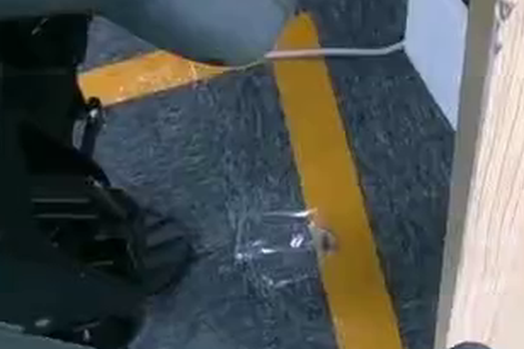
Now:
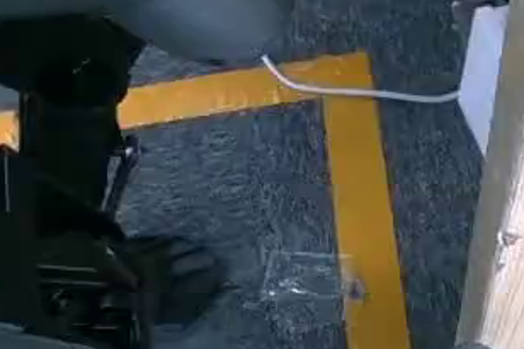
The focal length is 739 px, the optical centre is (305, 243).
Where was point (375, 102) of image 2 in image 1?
[324, 61]
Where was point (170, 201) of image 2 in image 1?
[133, 178]
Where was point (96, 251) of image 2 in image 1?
[85, 184]
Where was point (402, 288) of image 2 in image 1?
[371, 236]
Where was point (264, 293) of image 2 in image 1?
[238, 256]
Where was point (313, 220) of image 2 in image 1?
[278, 179]
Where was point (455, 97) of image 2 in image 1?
[401, 47]
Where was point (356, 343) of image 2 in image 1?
[333, 292]
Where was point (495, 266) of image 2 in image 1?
[489, 50]
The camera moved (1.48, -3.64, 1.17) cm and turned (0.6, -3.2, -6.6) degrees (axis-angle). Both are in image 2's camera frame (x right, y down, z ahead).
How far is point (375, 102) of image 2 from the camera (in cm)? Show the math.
Same point in image 1: (324, 61)
Lens distortion: small
Without the rotation = (324, 61) rotated by (-0.6, 3.2, 6.6) degrees = (386, 74)
Shift in y = 74 - 102 = -28 px
Pixels from centre = 74 - 243 = -169 px
Depth = (focal length · move down - pixels from centre · move ahead) / shift = (739 · (-3.64) - (-169) · 1.17) / (-28) = (-2689.96 - (-197.73)) / (-28) = -2492.23 / (-28) = 89.0 cm
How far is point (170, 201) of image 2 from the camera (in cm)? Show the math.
Same point in image 1: (133, 178)
Lens distortion: small
Without the rotation = (133, 178) rotated by (-0.6, 3.2, 6.6) degrees = (184, 170)
Shift in y = 170 - 201 = -31 px
Pixels from centre = 170 - 243 = -73 px
Depth = (focal length · move down - pixels from centre · move ahead) / shift = (739 · (-3.64) - (-73) · 1.17) / (-31) = (-2689.96 - (-85.41)) / (-31) = -2604.55 / (-31) = 84.0 cm
